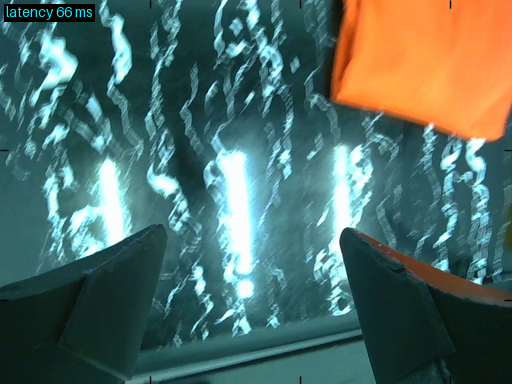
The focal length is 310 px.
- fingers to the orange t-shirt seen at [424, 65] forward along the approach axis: 245 mm
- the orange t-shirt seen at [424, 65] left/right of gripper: right
